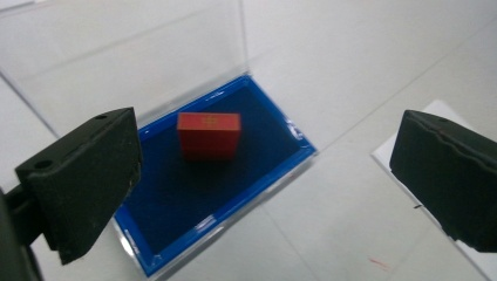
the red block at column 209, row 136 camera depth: 14.2 cm.
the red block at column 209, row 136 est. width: 3.4 cm.
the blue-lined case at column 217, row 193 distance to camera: 16.2 cm.
